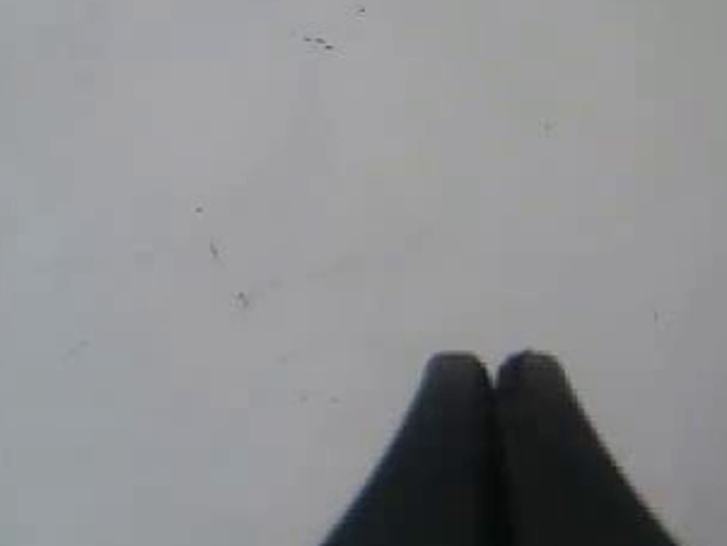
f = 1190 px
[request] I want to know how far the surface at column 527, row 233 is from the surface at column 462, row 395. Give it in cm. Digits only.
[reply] 17.3
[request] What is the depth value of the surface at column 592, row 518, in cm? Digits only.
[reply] 8.6
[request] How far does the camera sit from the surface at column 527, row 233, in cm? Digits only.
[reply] 27.5
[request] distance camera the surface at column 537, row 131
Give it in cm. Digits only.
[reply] 29.3
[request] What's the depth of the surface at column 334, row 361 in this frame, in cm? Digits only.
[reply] 26.1
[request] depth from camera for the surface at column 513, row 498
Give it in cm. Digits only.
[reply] 9.1
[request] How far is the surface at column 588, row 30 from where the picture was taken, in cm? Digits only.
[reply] 31.3
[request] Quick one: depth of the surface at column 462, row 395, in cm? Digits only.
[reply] 10.6
